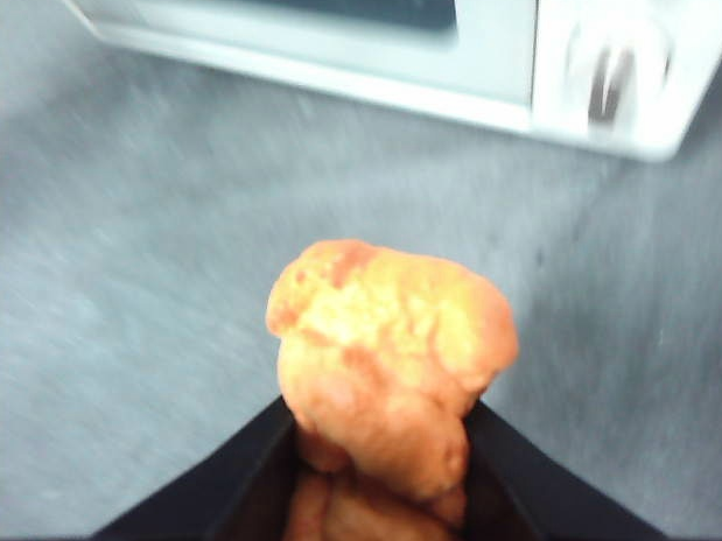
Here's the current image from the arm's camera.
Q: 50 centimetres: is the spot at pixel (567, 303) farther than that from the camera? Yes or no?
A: no
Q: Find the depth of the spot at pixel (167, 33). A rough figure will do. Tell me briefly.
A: Roughly 33 centimetres from the viewpoint.
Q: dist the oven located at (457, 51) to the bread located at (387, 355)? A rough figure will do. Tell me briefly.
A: ~19 centimetres
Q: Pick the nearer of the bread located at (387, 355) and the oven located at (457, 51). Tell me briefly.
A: The bread, it seems.
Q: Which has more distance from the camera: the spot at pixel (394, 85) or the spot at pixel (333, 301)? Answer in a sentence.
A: That would be the spot at pixel (394, 85).
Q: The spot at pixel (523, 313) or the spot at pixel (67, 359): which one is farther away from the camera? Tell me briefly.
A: the spot at pixel (67, 359)
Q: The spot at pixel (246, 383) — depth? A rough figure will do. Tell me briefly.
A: Approximately 27 centimetres.
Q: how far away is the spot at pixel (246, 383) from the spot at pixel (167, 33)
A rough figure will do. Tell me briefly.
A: Somewhere around 22 centimetres.
